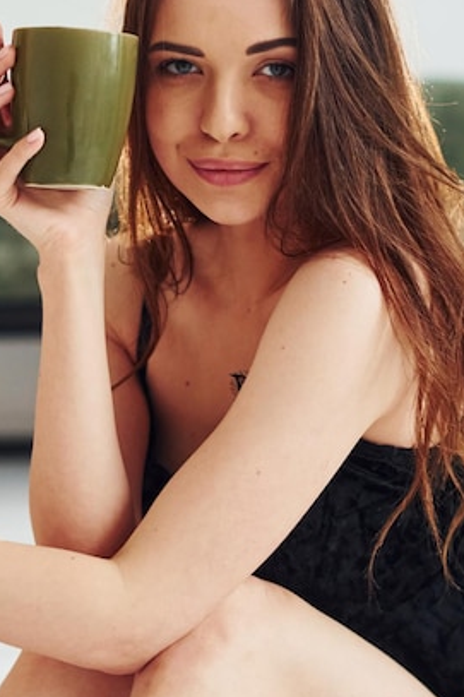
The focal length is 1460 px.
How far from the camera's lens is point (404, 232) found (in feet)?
3.93

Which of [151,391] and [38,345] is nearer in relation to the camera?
[151,391]

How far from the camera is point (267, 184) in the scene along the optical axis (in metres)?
1.21

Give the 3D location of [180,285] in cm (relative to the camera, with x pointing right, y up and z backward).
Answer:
(-5, 6, -143)

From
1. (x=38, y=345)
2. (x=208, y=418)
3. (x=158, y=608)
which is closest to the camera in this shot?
(x=158, y=608)

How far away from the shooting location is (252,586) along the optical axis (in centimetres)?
113

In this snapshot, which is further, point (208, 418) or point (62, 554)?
point (208, 418)

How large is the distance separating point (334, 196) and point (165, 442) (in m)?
0.35

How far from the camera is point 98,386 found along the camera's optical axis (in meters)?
1.22

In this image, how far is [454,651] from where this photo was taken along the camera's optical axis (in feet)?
4.13

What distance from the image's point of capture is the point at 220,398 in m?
1.36

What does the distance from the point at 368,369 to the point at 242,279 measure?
0.26 meters

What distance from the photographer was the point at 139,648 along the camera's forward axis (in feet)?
3.58

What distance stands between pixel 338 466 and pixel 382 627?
187 millimetres

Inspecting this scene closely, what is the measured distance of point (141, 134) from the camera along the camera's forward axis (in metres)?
1.30

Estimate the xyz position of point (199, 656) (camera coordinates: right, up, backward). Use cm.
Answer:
(-2, -23, -108)

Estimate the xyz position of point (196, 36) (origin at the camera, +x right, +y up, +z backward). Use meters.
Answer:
(-0.03, 0.25, -1.18)

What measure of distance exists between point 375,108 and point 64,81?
0.95ft

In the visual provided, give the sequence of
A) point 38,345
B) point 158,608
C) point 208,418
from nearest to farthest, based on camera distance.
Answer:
point 158,608
point 208,418
point 38,345

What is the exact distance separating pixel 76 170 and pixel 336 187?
8.6 inches

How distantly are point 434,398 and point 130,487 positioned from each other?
31 centimetres

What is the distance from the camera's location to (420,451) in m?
1.23
